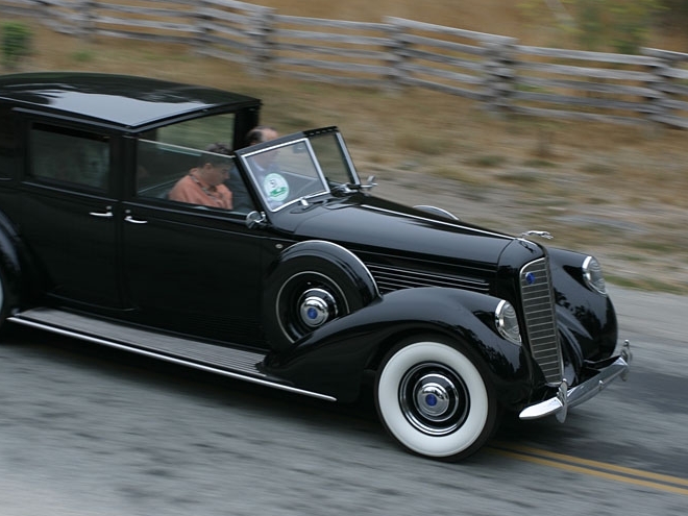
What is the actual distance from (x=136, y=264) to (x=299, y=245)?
47.5 inches

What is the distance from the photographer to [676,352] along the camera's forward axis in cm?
820

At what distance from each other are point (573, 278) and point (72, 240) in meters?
3.43

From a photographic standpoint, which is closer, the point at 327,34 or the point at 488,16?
the point at 327,34

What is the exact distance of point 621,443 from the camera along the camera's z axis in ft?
21.2

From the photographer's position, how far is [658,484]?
5.96 meters

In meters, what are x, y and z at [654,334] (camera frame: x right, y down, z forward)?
(2.54, 0.62, 8.61)

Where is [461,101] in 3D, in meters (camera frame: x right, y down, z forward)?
(1.95, -2.61, 17.41)

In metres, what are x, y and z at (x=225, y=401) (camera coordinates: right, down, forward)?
(-0.76, 0.92, 6.57)

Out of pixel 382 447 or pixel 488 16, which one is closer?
pixel 382 447

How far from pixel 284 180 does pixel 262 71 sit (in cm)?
1234

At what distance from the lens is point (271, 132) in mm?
6970

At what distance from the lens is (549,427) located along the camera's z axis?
21.8ft

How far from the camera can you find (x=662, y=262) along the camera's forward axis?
425 inches

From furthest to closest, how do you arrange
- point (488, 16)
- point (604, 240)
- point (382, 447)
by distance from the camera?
point (488, 16) > point (604, 240) > point (382, 447)

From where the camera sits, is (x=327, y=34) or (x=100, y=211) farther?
(x=327, y=34)

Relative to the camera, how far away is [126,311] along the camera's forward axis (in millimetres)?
6795

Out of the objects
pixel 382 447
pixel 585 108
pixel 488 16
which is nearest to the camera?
pixel 382 447

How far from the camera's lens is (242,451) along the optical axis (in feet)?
19.2

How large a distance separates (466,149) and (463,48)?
3.20 meters

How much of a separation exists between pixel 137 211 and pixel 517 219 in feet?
19.9

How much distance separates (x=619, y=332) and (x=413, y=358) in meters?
3.29

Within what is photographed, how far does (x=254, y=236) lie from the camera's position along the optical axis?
6.39 meters
